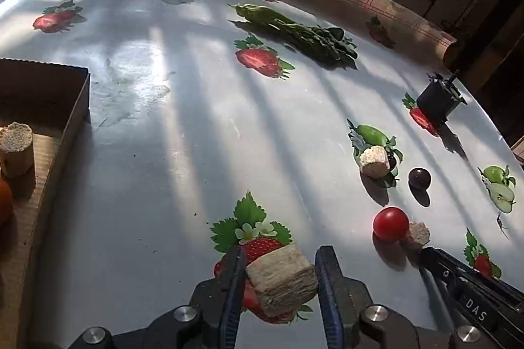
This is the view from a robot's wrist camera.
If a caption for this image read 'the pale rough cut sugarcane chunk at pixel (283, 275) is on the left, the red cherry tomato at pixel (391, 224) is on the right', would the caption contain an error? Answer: no
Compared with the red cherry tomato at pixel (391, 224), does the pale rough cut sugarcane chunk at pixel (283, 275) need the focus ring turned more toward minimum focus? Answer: yes
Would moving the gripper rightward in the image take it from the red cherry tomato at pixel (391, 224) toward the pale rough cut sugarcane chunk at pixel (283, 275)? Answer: no
